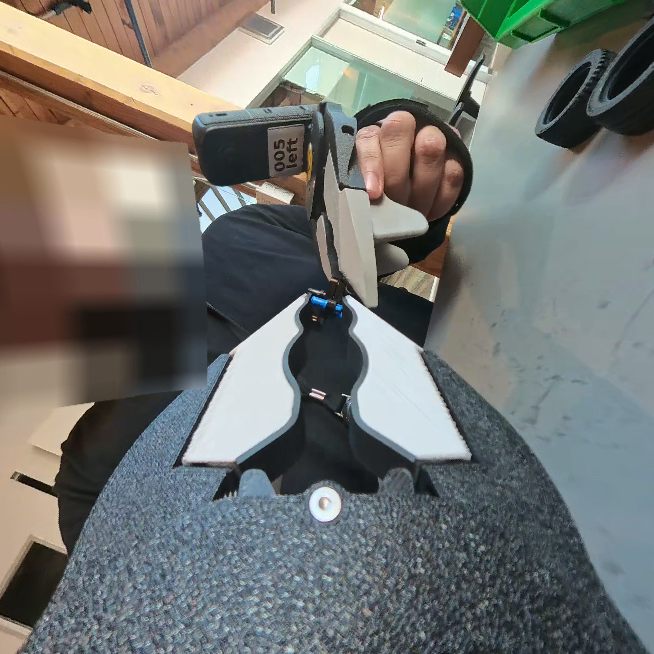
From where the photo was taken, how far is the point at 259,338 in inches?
4.00

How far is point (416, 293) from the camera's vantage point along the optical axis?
2044 mm

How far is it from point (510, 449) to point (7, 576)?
3468 millimetres

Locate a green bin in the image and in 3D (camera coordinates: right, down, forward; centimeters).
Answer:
[534,15], at (15.3, -23.0, 20.3)

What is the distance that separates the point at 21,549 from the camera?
2050 millimetres

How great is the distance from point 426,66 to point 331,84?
4.386 ft

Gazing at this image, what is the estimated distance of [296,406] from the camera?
7.6 cm

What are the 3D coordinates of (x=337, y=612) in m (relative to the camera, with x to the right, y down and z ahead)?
(0.001, 0.041, 0.040)

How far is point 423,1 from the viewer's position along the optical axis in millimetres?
4267

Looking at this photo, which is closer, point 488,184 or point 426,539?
point 426,539

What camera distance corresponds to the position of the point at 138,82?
0.856 meters

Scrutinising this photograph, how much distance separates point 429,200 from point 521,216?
0.232 ft

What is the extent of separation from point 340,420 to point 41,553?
3.264 meters

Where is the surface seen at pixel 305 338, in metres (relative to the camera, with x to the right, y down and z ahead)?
(-0.023, 0.012, 0.300)

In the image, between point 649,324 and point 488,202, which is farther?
point 488,202

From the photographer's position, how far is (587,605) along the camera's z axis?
1.71 inches

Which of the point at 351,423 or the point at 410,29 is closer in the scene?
the point at 351,423

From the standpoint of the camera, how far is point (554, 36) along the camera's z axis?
0.925 ft
